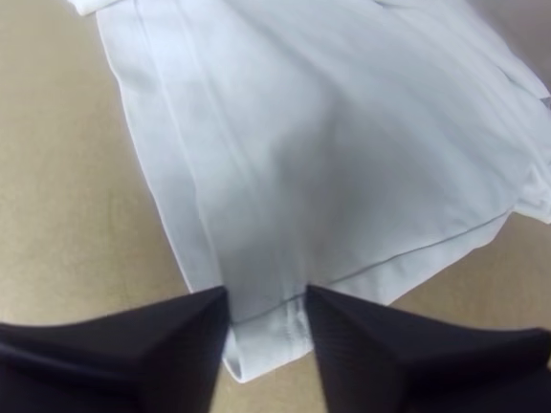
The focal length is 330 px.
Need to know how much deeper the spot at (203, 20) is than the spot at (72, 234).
0.070 m
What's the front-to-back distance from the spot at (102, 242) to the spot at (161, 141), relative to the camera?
0.028 m
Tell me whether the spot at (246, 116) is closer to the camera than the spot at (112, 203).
no
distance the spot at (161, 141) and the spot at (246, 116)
0.045 m
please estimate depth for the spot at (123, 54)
0.165 m
